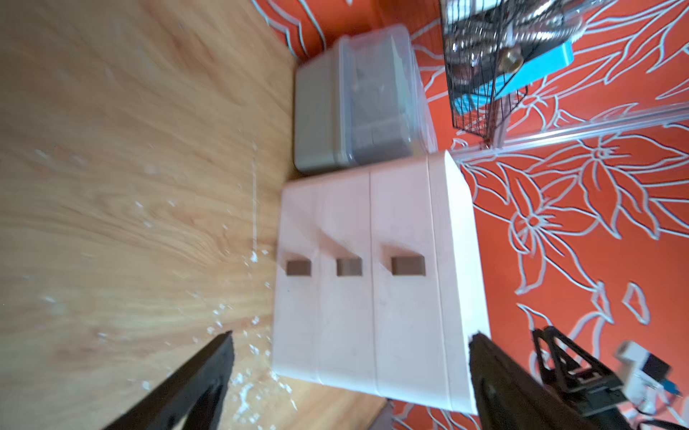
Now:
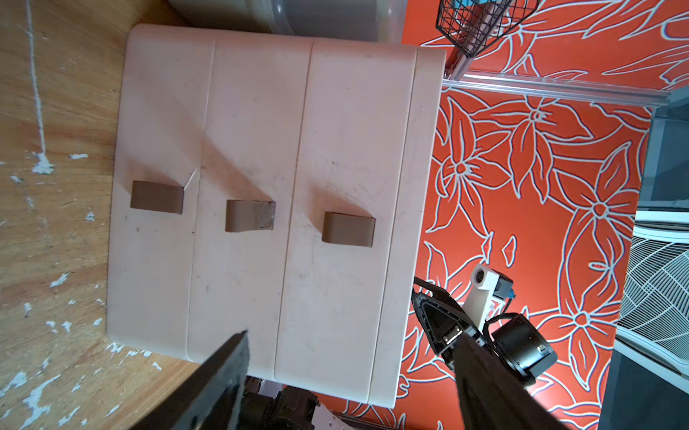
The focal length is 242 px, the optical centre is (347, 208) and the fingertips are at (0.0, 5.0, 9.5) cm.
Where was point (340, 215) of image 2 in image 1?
[400, 257]
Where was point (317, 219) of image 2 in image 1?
[387, 263]
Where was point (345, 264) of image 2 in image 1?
[410, 290]
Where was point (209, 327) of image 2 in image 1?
[331, 350]
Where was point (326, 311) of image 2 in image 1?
[404, 327]
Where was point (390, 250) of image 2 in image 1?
[439, 275]
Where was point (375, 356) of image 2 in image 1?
[446, 359]
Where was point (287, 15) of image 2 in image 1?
[355, 158]
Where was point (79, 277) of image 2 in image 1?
[262, 320]
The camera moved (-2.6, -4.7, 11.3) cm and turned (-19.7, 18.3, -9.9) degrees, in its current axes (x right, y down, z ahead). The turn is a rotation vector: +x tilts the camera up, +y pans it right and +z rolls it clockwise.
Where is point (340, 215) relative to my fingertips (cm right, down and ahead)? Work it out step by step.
Match in image 1: (400, 257)
Lens distortion: small, but non-square pixels can throw off triangulation
Depth ≈ 16.8 cm
Right of the camera = (x − centre x) × depth ÷ focal length = (340 − 347) × 16.8 ÷ 242 = -0.5 cm
Down from the camera = (y − centre y) × depth ÷ focal length = (215 − 208) × 16.8 ÷ 242 = 0.5 cm
From the fingertips = (right, down, depth) − fingertips = (-0.5, 0.5, 16.8) − (0.0, 5.0, 9.5) = (-0.5, -4.5, 7.3) cm
Between the fingers? no
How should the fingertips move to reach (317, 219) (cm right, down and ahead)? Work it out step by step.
Match in image 1: (387, 263)
Lens distortion: small, but non-square pixels can throw off triangulation
Depth ≈ 17.7 cm
Right of the camera = (x − centre x) × depth ÷ focal length = (317 − 347) × 17.7 ÷ 242 = -2.2 cm
Down from the camera = (y − centre y) × depth ÷ focal length = (219 − 208) × 17.7 ÷ 242 = 0.8 cm
From the fingertips = (right, down, depth) − fingertips = (-2.2, 0.8, 17.7) − (0.0, 5.0, 9.5) = (-2.2, -4.2, 8.2) cm
Between the fingers? no
